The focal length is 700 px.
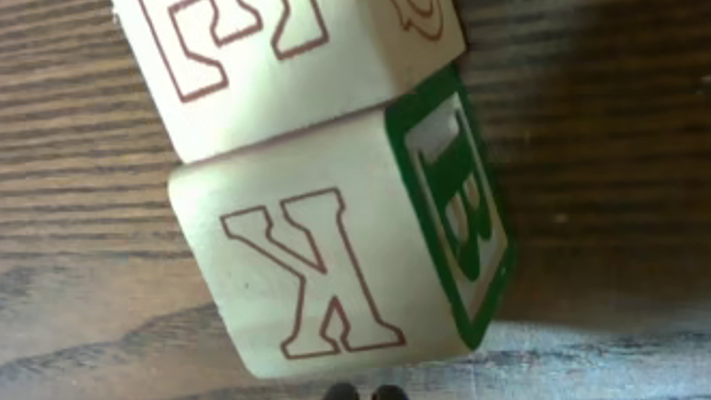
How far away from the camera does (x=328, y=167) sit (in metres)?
0.077

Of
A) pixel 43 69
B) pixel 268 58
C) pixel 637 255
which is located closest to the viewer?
pixel 268 58

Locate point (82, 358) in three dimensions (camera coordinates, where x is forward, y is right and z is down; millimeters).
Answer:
(148, -57, 33)

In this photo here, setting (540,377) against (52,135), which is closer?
(540,377)

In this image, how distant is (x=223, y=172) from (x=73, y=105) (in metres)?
0.057

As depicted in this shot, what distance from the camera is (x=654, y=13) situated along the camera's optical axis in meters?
0.085

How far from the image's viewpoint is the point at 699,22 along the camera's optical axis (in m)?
0.083

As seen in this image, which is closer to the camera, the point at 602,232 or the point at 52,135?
the point at 602,232

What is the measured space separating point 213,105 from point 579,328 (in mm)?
62

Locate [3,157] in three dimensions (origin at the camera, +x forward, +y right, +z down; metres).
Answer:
(0.137, -0.069, -0.009)

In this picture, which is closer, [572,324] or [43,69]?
[572,324]

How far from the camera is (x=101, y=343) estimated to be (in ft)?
0.474

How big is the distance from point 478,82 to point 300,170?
0.105ft

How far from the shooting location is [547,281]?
0.337 ft

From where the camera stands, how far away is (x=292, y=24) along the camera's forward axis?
72 millimetres

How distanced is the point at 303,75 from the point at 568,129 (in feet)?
0.131

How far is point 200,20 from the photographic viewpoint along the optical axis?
0.075 meters

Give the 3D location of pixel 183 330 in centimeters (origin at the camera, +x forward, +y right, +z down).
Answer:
(13.4, -3.3, 2.5)

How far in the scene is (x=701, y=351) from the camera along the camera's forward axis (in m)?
0.097

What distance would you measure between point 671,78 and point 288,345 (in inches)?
2.34

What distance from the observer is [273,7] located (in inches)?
2.84

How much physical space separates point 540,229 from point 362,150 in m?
0.037

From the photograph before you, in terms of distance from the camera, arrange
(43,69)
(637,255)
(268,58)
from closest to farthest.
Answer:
(268,58) → (637,255) → (43,69)
